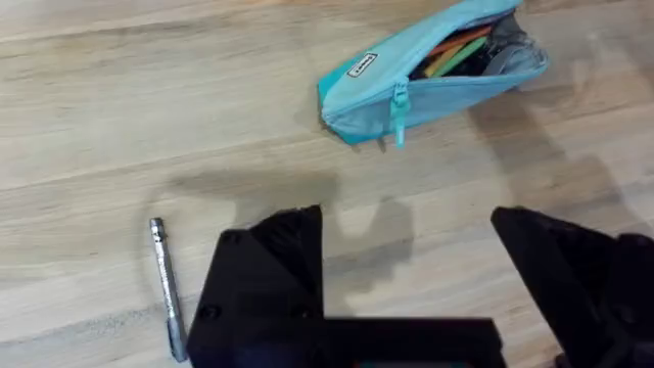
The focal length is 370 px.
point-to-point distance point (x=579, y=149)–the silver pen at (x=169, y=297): 501 millimeters
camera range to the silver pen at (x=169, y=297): 363 millimeters
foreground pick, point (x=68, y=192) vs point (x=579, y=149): Point (x=68, y=192)
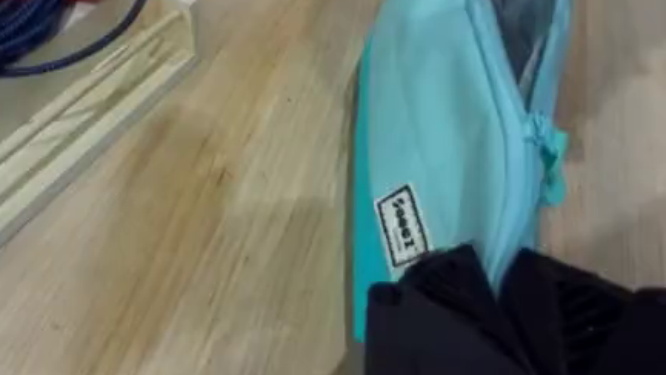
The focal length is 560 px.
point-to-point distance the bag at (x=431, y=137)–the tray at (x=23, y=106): 190 millimeters
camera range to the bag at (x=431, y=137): 230 millimeters
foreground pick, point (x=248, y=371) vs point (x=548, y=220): Point (x=248, y=371)
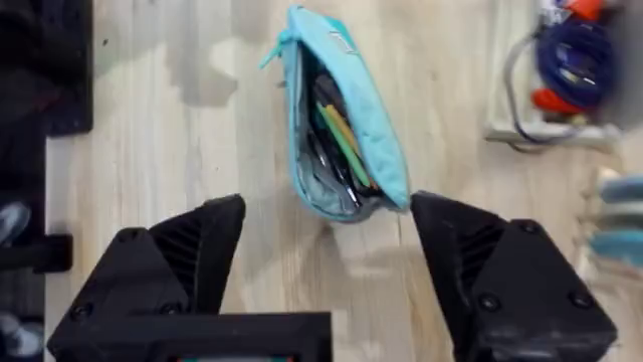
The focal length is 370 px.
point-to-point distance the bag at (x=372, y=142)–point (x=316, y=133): 84 millimeters
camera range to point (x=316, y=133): 396 millimeters
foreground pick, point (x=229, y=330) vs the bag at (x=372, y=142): Point (x=229, y=330)
